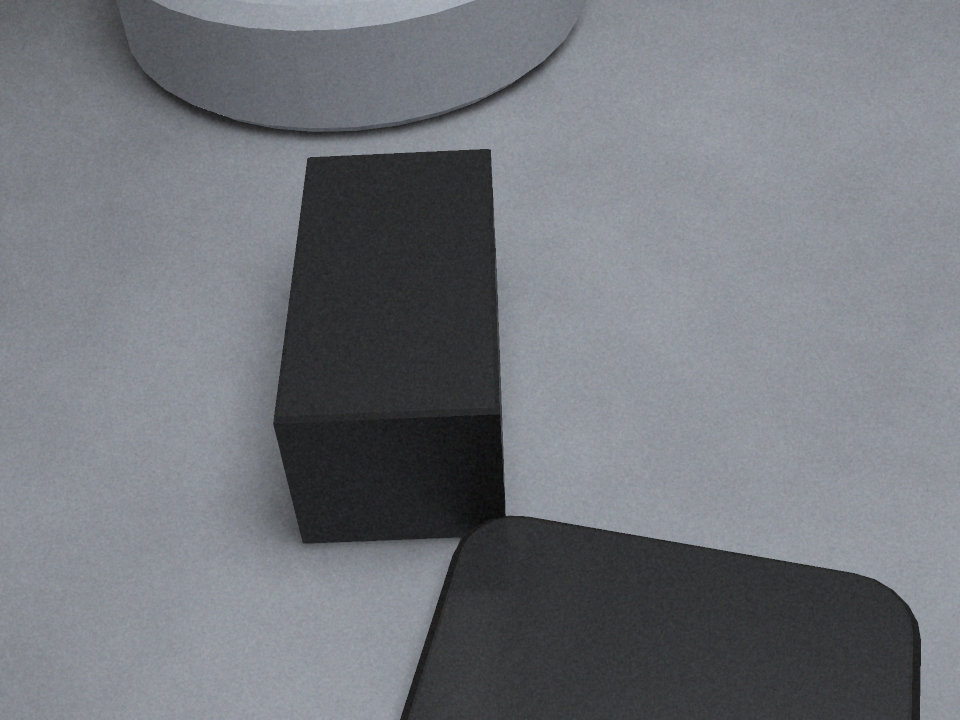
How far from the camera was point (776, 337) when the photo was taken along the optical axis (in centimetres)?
26.0

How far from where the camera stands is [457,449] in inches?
8.28

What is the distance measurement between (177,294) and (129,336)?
15 millimetres

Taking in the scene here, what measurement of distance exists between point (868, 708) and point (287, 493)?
0.108 m

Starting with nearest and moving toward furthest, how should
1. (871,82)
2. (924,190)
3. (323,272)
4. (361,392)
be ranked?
(361,392), (323,272), (924,190), (871,82)

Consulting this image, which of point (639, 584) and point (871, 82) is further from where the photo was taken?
point (871, 82)

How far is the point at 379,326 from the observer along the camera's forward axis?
0.716ft

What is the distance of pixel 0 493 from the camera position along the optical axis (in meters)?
0.241

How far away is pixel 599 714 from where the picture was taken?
195mm

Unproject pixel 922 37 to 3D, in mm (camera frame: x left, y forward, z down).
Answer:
(-115, 333, -84)

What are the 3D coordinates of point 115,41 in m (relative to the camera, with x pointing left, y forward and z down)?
(0.100, 0.350, -0.087)

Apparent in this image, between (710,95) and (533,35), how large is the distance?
47mm

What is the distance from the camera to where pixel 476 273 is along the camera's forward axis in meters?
0.227

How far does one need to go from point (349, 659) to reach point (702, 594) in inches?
2.34

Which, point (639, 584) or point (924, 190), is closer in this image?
point (639, 584)

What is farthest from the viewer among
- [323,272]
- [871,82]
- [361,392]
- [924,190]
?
[871,82]

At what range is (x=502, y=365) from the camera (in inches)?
10.16

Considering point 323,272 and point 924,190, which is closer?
point 323,272

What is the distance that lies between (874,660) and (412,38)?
17.4 centimetres

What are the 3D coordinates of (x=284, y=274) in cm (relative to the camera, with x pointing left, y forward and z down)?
(4.3, 28.0, -1.9)

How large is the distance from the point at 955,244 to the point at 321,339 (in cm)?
14.5

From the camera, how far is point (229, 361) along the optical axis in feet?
0.861

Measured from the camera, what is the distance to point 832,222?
0.284 m
